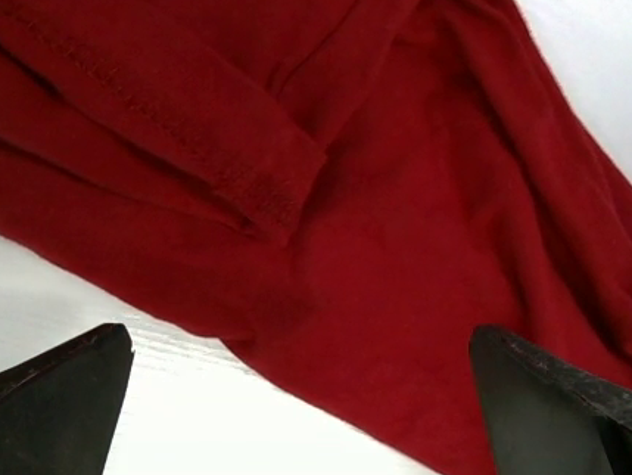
### Find the depth of the dark red cloth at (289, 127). (in meters) Just the number.
0.157

